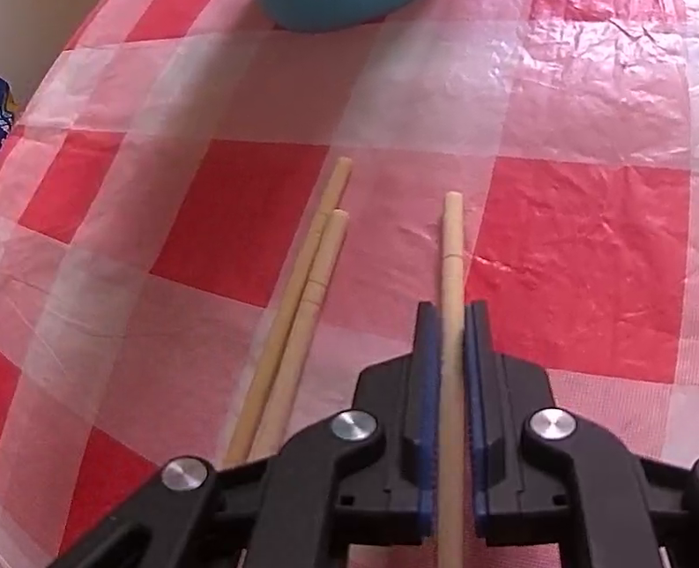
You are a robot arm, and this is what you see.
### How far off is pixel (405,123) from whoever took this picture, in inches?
about 6.4 inches

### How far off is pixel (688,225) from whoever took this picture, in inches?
about 4.5 inches

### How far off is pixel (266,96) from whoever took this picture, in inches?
about 7.7 inches

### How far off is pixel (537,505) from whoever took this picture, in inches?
about 2.8 inches

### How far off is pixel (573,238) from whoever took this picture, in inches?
about 5.0 inches

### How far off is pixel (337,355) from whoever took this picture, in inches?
about 5.7 inches

